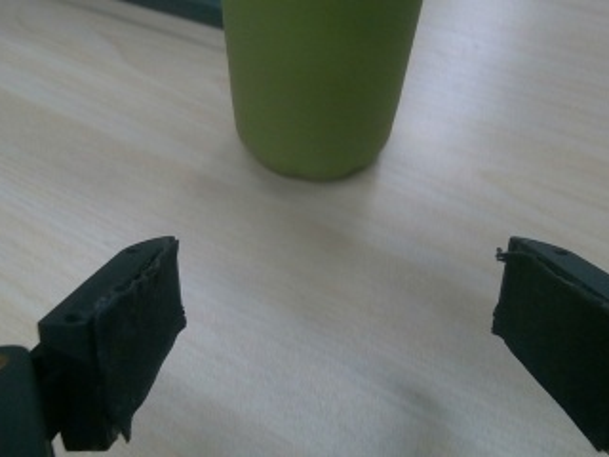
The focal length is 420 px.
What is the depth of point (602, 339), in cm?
6.8
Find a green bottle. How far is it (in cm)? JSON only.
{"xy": [318, 52], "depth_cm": 13.6}
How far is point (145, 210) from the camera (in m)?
0.166
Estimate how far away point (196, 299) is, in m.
0.143
